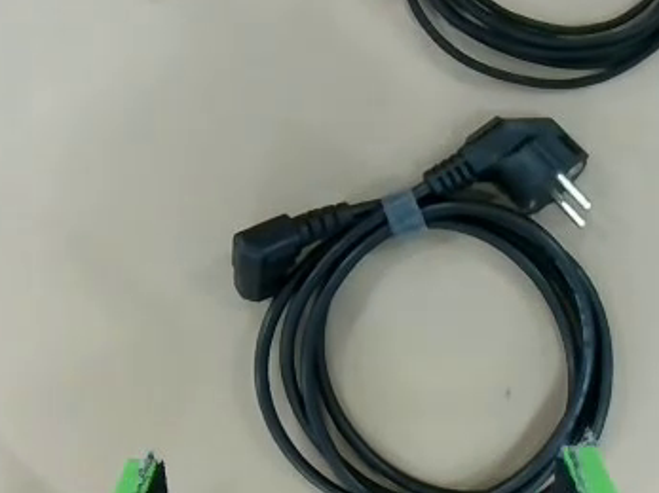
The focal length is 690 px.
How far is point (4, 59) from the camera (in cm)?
31.1
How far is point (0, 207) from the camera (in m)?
0.317
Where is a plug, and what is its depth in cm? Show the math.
Position in the image: (525, 156)
Endpoints: (507, 196), (525, 118)
Size in pixels = √((525 - 507)² + (196 - 118)²) = 80 px
Real size ≈ 3.3 cm
Distance = focal length · real size / size in pixels = 690 · 3.3 / 80 = 28.5 cm
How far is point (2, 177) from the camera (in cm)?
31.6
